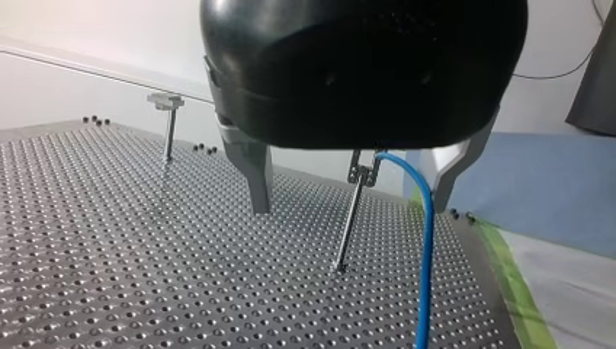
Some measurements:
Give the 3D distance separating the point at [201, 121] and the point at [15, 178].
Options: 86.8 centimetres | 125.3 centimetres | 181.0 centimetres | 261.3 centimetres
86.8 centimetres
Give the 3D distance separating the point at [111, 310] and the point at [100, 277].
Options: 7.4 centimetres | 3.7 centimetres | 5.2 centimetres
5.2 centimetres
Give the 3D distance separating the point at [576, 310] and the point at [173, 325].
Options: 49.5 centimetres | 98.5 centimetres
49.5 centimetres
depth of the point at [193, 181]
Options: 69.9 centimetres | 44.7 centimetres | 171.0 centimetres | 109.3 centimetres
69.9 centimetres
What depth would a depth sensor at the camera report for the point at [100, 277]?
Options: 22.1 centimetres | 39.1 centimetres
39.1 centimetres
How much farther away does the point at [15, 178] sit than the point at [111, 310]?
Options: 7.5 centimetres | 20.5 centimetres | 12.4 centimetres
20.5 centimetres
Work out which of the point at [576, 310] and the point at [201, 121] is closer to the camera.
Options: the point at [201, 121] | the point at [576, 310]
the point at [576, 310]
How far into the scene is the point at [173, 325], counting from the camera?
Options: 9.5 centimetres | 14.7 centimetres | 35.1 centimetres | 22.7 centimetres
35.1 centimetres
